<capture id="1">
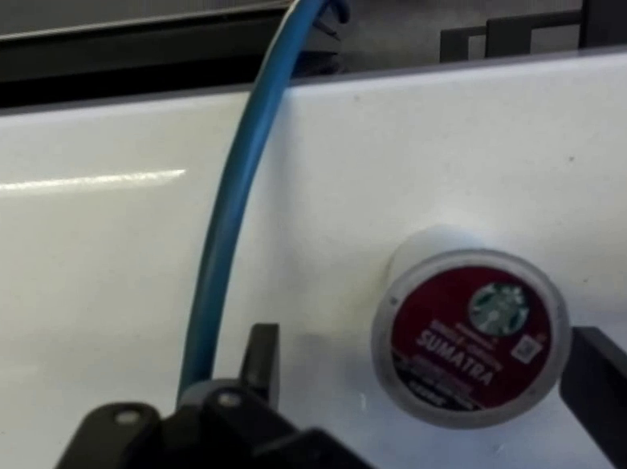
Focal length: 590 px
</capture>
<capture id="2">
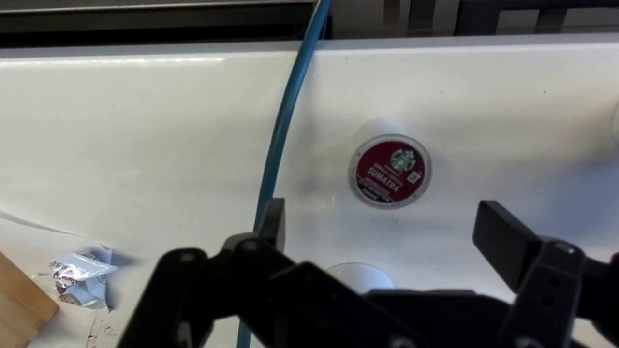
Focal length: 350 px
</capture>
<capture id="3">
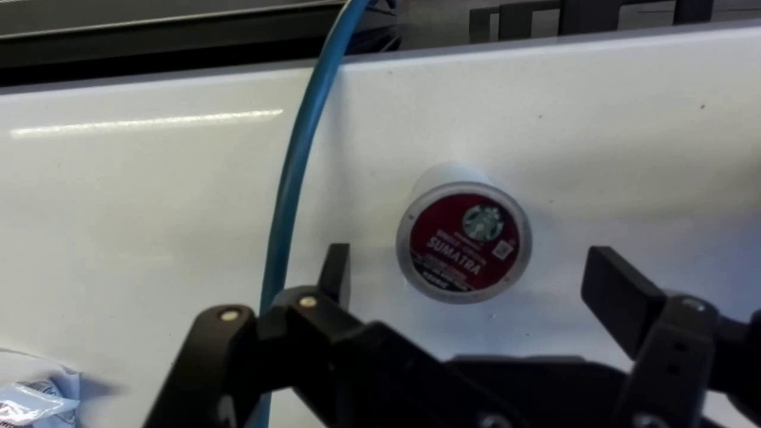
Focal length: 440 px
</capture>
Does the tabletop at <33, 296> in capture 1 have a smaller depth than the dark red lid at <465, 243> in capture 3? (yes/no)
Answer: No
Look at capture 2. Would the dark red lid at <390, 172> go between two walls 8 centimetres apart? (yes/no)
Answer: Yes
